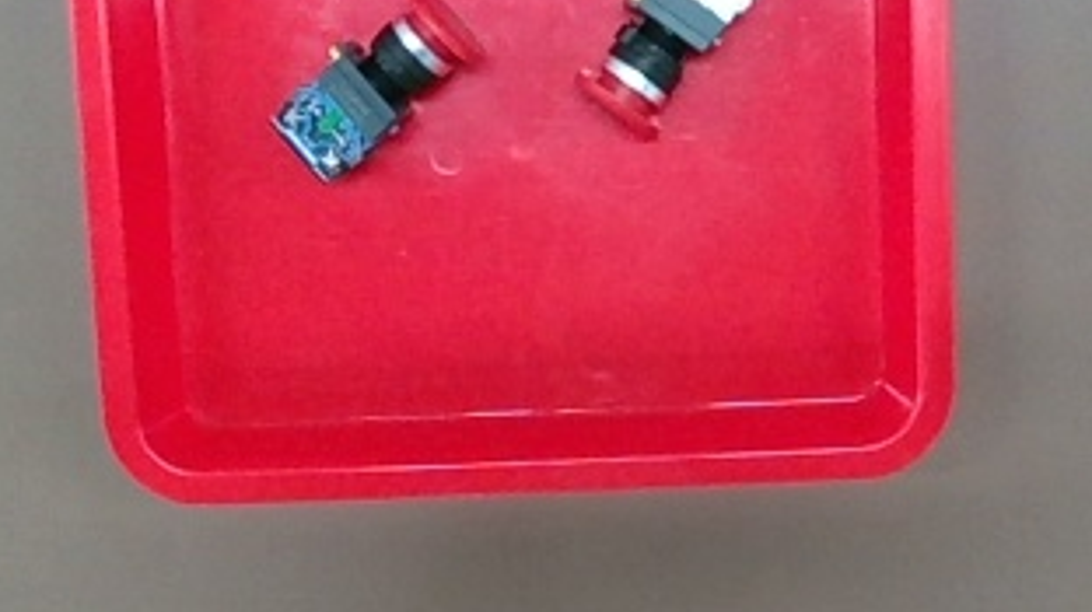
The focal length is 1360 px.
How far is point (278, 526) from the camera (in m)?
0.56
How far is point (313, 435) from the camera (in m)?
0.55
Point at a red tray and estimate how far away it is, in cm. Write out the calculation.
Position in the image: (540, 302)
Edge pixels: (86, 165), (947, 132)
Apparent span = √((947 - 86)² + (165 - 132)²) = 862 px
Physical span ≈ 32.9 cm
Distance = focal length · physical span / apparent span = 1360 · 32.9 / 862 = 51.9 cm
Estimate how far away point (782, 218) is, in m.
0.55
